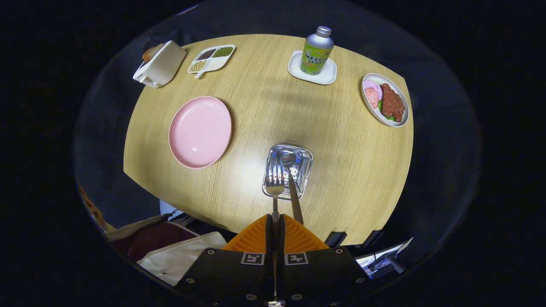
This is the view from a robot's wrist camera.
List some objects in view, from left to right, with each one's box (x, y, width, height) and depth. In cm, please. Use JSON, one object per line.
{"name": "pink plate", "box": [168, 96, 63, 73], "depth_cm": 31.8}
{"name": "white divided dish", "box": [188, 44, 47, 34], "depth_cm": 29.7}
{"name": "white divided dish", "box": [288, 50, 49, 35], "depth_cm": 29.4}

